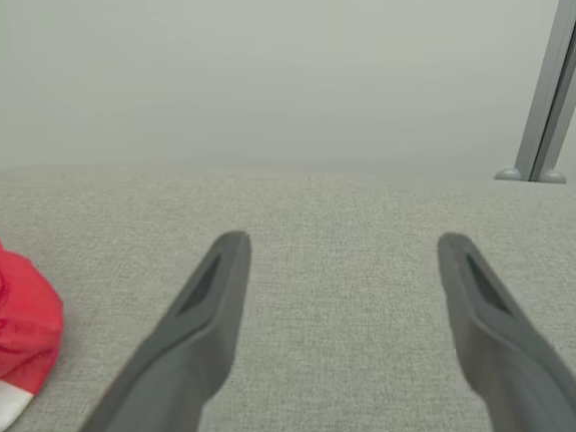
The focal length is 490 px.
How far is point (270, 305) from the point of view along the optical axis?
0.929 ft

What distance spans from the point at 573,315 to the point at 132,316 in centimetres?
24.7

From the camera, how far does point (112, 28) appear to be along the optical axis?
692mm

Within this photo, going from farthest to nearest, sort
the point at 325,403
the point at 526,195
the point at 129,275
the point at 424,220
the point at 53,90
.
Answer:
the point at 53,90
the point at 526,195
the point at 424,220
the point at 129,275
the point at 325,403

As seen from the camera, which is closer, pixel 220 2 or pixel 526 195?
pixel 526 195

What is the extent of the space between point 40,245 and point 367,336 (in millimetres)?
227

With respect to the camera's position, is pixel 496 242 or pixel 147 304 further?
pixel 496 242

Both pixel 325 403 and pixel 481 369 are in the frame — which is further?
pixel 325 403

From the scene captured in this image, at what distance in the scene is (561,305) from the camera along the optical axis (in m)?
0.271

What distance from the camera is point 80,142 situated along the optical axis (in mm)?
795

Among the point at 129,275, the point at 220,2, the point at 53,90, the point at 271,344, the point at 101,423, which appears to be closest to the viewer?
the point at 101,423

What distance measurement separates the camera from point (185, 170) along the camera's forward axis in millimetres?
457

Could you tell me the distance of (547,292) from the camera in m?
0.281

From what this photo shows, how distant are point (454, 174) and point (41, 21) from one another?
2.017ft

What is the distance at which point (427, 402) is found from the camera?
0.222 m

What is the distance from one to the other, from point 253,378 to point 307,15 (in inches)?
20.76

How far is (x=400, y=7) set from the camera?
0.619 metres

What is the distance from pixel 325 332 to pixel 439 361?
6.1 cm

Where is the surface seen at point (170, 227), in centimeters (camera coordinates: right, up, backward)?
(-8.1, -0.8, -36.1)

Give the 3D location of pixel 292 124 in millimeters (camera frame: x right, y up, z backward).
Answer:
(7, 133, -727)

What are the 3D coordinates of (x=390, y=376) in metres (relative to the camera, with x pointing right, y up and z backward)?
(0.050, -0.079, -0.236)

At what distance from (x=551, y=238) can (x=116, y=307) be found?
0.949 ft

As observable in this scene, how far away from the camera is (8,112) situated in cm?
78.4
